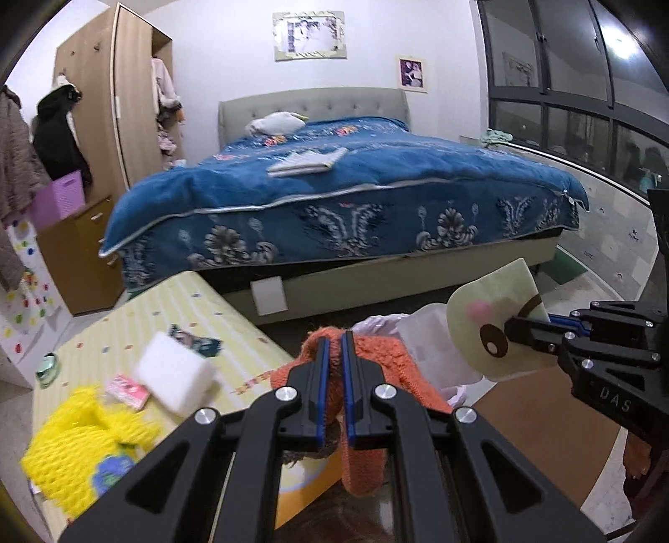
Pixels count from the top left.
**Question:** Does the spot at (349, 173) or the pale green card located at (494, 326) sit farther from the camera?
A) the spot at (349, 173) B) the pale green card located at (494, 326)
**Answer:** A

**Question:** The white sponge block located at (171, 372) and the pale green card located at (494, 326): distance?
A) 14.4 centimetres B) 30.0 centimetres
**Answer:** B

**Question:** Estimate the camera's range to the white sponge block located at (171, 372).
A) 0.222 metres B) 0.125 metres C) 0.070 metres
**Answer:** A

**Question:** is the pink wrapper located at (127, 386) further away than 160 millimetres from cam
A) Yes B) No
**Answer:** A

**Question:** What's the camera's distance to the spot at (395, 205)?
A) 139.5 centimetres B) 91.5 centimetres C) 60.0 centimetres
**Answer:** C

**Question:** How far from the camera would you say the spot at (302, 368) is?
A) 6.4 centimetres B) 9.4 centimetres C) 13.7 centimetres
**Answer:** B

